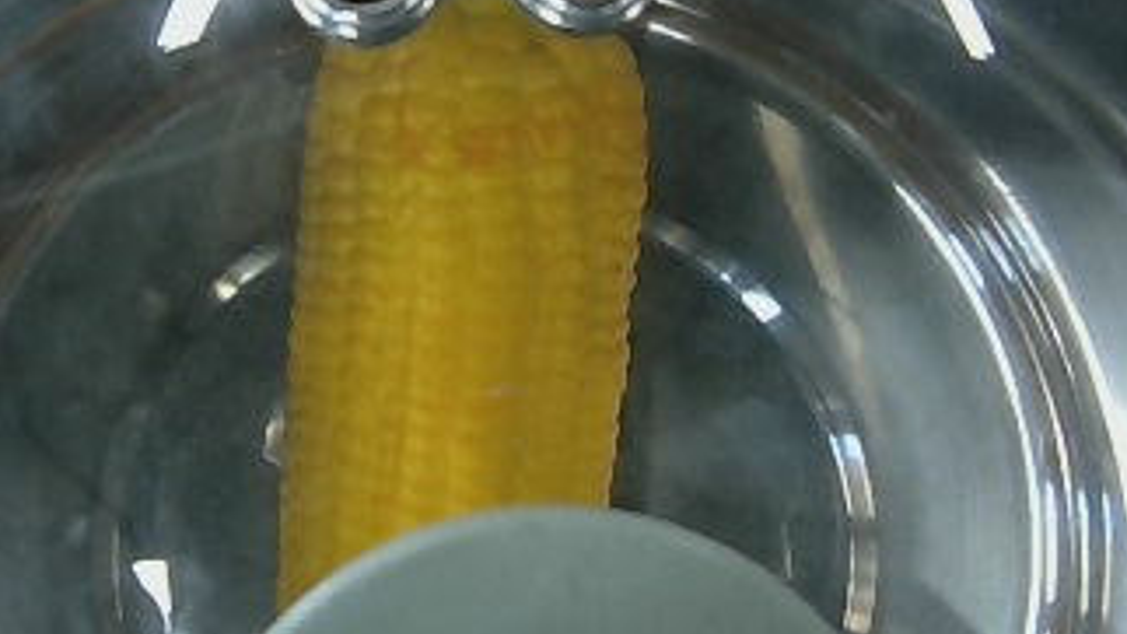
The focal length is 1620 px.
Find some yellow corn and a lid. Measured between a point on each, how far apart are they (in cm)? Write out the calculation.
Yellow corn: pixel (474, 173), depth ≈ 22.1 cm
Lid: pixel (1072, 320), depth ≈ 23.4 cm
Gap in the image plane ≈ 8.9 cm
Depth gap = 23.4 - 22.1 = 1.3 cm
Total distance = √(gap in the image plane² + depth gap²) = √(8.9² + 1.3²) = 9.0 cm
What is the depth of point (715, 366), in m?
0.277
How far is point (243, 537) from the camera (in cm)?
27.8
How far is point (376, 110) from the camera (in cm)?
22.6
